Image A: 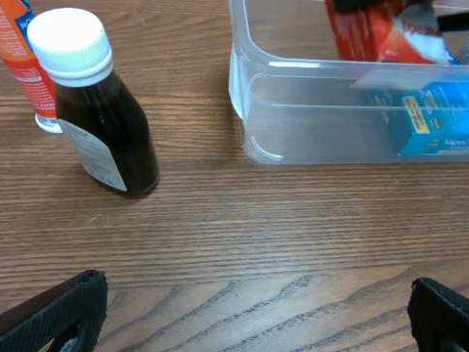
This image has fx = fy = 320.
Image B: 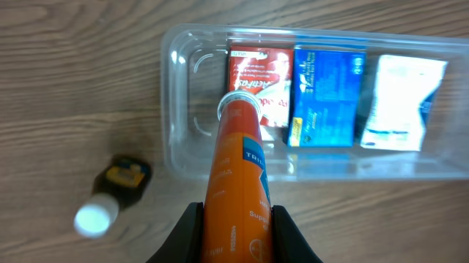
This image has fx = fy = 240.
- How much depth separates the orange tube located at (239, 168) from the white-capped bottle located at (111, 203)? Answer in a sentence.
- The depth offset of the white-capped bottle located at (111, 203) relative to the orange tube located at (239, 168) is 11.9 cm.
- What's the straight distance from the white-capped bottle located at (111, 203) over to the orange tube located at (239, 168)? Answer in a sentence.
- The segment joining the white-capped bottle located at (111, 203) and the orange tube located at (239, 168) has a length of 17.4 cm.
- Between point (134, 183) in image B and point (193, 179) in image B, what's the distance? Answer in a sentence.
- The real-world distance between point (134, 183) in image B and point (193, 179) in image B is approximately 8.3 cm.
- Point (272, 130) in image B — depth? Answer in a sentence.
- Point (272, 130) in image B sits 29.4 cm from the camera.
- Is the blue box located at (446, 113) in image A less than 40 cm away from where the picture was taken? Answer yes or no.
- Yes
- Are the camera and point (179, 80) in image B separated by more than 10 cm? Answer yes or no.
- Yes
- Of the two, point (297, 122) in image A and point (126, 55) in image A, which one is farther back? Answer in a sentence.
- Of point (297, 122) in image A and point (126, 55) in image A, the one with the larger depth is point (126, 55) in image A.
